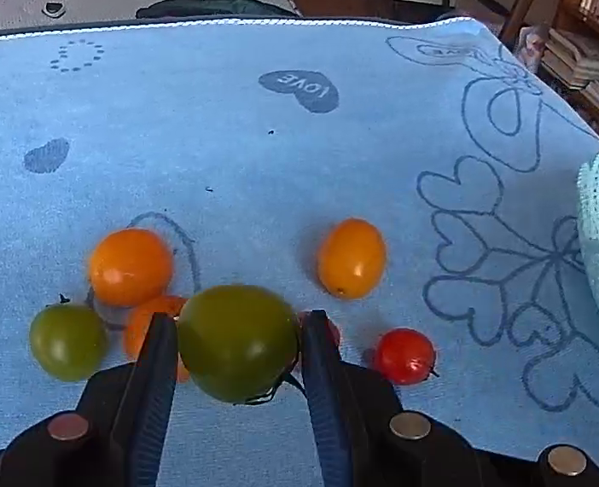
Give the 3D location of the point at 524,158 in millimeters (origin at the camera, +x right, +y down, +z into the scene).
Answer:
(184, -65, 395)

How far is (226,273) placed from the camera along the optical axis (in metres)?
0.274

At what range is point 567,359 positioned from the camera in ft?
0.844

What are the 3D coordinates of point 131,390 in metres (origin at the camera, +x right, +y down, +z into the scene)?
(-0.030, 0.027, 0.090)

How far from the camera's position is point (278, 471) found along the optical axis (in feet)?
0.667

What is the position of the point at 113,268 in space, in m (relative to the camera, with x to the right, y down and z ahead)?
(-0.084, 0.012, 0.230)

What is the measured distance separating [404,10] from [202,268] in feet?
9.526

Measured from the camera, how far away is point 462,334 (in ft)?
0.874

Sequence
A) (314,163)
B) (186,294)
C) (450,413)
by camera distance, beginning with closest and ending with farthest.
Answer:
(450,413) → (186,294) → (314,163)

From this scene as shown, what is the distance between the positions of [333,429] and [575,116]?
1.630 ft

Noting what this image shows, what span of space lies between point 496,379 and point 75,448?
223 millimetres

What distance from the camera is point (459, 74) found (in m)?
0.467

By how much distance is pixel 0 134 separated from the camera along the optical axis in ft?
1.059

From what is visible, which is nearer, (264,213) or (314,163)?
(264,213)

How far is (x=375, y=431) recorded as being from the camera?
0.085 metres

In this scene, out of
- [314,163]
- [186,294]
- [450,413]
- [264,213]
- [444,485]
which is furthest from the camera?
[314,163]

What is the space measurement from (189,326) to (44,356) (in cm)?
11.6

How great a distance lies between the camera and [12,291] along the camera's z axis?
0.239 metres

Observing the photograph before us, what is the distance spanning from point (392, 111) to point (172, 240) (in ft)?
0.725

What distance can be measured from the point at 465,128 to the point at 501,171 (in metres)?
0.055

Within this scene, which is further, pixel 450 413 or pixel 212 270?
pixel 212 270

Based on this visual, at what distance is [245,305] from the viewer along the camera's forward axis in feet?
0.392
